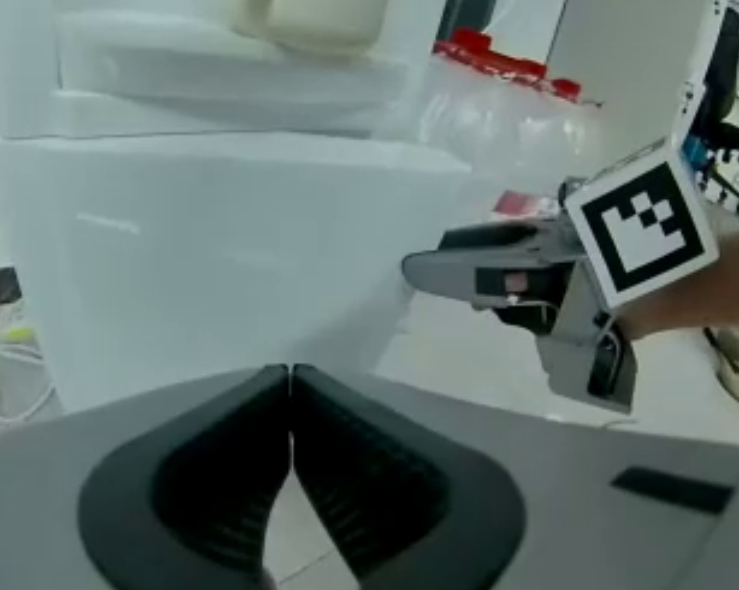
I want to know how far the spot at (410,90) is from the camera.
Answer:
~0.266 metres
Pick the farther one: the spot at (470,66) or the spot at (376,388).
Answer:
the spot at (470,66)
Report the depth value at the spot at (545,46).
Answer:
~0.984 metres
